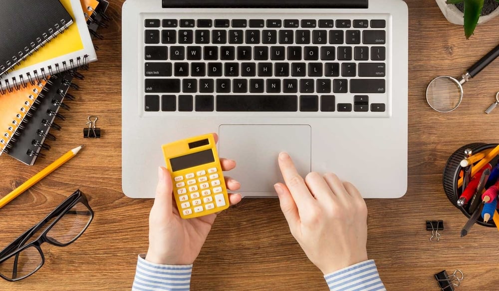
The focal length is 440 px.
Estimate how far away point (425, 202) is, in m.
0.533
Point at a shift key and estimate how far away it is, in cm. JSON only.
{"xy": [162, 86], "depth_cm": 49.5}
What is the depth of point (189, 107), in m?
0.495
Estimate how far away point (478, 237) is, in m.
0.533
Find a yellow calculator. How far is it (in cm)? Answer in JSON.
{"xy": [196, 176], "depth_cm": 47.1}
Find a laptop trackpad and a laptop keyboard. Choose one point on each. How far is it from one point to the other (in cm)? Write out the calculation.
Laptop trackpad: pixel (263, 153), depth ≈ 50.1 cm
Laptop keyboard: pixel (265, 66), depth ≈ 49.6 cm
Offset across the image ≈ 10.0 cm
Depth offset = 50.1 - 49.6 = 0.5 cm
Distance = √(offset across the image² + depth offset²) = √(10.0² + 0.5²) = 10.0 cm
